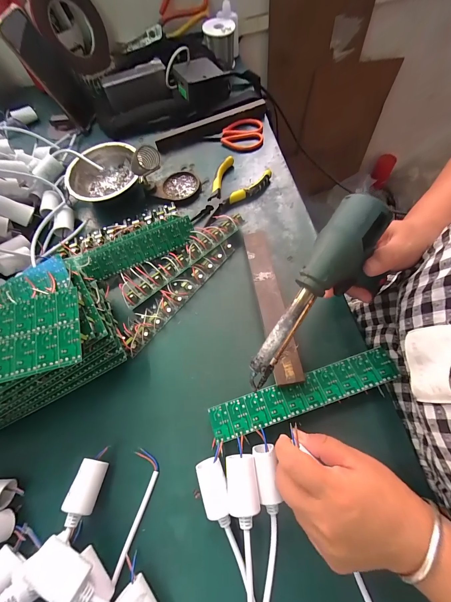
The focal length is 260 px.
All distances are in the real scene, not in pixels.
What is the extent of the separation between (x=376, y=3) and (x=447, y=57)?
1.008ft

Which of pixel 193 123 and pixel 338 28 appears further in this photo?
pixel 338 28

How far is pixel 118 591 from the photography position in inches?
8.97

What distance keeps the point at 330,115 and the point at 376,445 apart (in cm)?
81.0

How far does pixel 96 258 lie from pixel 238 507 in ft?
1.097

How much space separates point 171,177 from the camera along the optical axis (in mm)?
431

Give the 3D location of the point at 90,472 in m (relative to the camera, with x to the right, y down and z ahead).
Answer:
(-0.136, 0.172, 0.257)

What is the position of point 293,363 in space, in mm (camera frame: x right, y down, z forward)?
(73, 67, 274)

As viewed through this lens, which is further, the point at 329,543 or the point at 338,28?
the point at 338,28

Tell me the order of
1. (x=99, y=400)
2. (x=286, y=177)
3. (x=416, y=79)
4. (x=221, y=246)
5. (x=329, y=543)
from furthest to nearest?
(x=416, y=79), (x=286, y=177), (x=221, y=246), (x=99, y=400), (x=329, y=543)

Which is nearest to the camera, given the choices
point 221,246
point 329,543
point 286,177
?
point 329,543

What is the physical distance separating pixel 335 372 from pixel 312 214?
821 mm

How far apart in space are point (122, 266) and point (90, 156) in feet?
0.752

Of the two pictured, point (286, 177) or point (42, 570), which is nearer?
point (42, 570)

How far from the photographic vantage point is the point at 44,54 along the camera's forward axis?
443 millimetres

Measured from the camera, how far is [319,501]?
7.52 inches

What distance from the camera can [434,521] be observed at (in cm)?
19.3

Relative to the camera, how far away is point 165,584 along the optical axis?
0.233 metres

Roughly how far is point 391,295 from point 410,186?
0.917 meters

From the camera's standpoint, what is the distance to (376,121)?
29.90 inches

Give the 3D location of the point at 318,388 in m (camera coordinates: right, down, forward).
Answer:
(0.100, 0.093, 0.272)

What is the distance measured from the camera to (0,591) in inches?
8.48

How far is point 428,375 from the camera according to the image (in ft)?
0.643
